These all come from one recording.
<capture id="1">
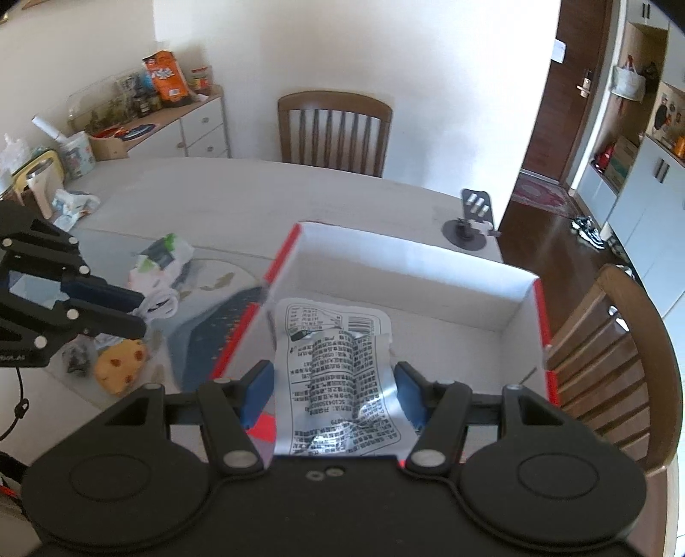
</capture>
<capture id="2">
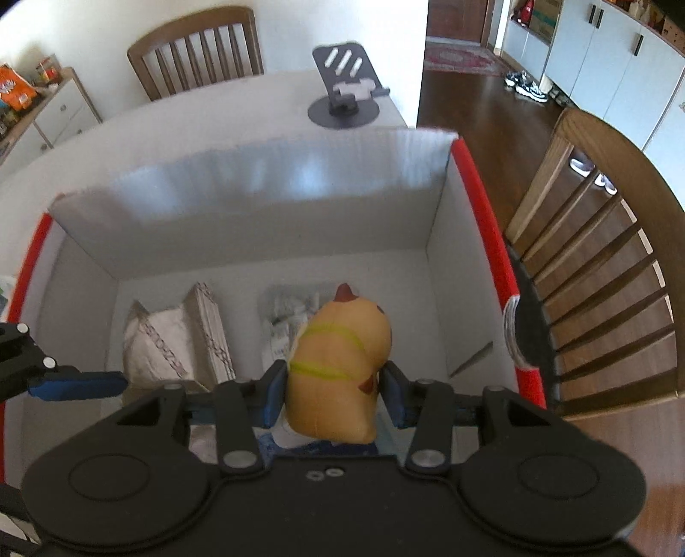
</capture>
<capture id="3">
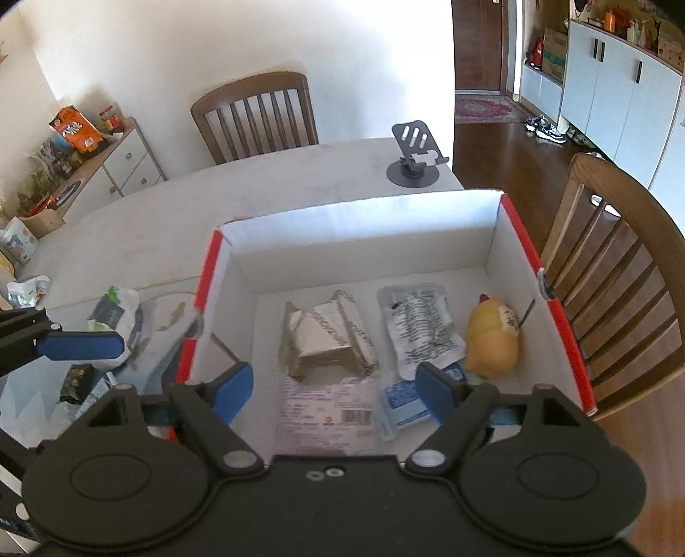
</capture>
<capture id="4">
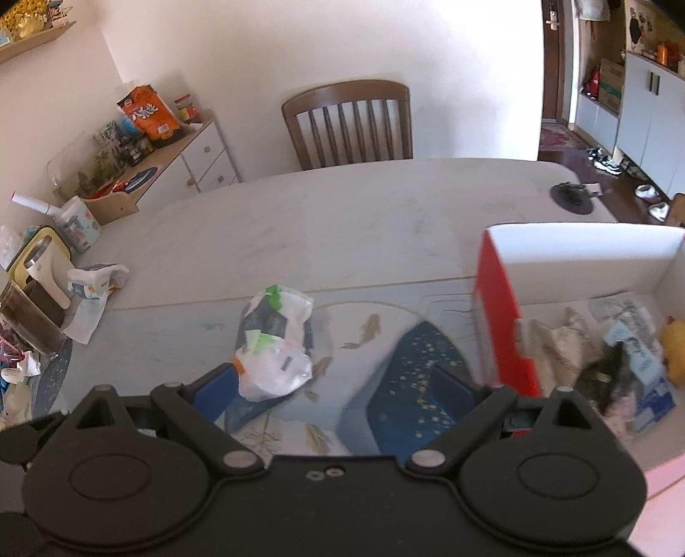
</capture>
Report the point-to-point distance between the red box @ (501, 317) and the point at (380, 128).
0.938 m.
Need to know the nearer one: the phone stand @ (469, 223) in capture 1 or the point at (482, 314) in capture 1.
The point at (482, 314) in capture 1.
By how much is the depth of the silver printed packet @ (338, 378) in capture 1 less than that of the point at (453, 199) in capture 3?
0.123 m.
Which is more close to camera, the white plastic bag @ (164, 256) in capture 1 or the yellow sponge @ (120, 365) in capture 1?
The yellow sponge.
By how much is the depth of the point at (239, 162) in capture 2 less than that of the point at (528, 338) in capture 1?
0.123 m.
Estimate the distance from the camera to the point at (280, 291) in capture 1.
0.313 m.
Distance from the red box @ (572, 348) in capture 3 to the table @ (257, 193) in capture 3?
0.448 m.
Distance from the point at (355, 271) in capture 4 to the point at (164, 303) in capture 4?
0.259 m.
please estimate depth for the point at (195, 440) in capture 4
0.061 m.
